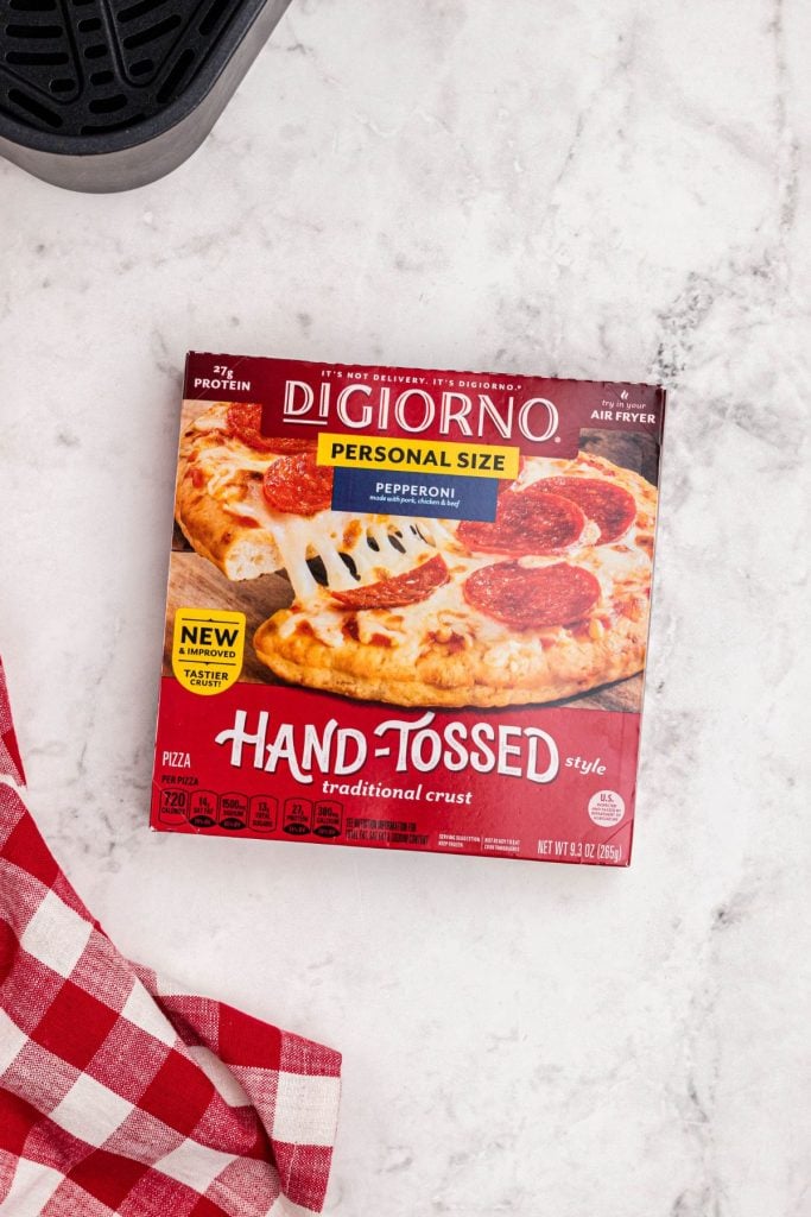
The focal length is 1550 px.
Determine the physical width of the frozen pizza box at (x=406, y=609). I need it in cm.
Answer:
20.8 cm
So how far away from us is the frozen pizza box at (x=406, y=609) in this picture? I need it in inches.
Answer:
That's 22.4 in.
